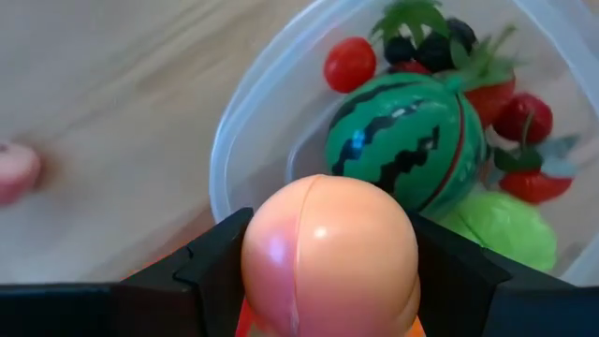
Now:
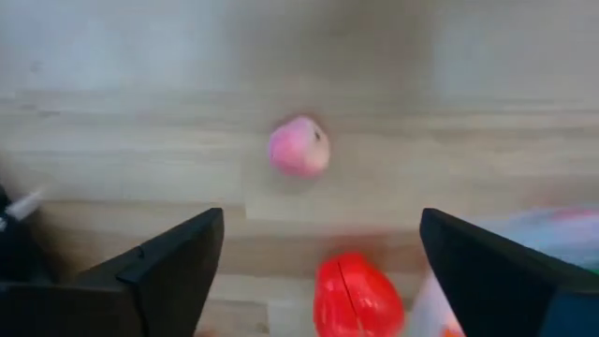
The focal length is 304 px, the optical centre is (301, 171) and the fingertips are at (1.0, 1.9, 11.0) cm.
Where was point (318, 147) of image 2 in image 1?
[2, 158]
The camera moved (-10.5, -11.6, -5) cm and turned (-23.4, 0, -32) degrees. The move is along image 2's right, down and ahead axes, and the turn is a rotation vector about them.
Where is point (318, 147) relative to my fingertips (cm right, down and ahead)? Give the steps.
Same point in image 1: (2, 158)
Lens distortion: small
Without the rotation = (2, 158) rotated by (23.4, 0, 32) degrees = (32, -179)
Parallax in y = -179 - 147 = -326 px
Pixels from centre = -179 - 171 = -350 px
Depth = (focal length · move down - pixels from centre · move ahead) / parallax = (304 · (-11.6) - (-350) · (-5)) / (-326) = (-3526.4 - 1750) / (-326) = -5276.4 / (-326) = 16.2 cm
Right of the camera = (x - centre x) · depth / focal length = (318 - 301) · 16.2 / 304 = 0.9 cm
Down from the camera = (y - centre y) · depth / focal length = (147 - 171) · 16.2 / 304 = -1.3 cm
Offset = (right, down, depth) - fingertips = (0.9, -1.3, 16.2) - (1.0, 1.9, 11.0) = (-0.1, -3.2, 5.2) cm
Is that point where the fingertips would close? no
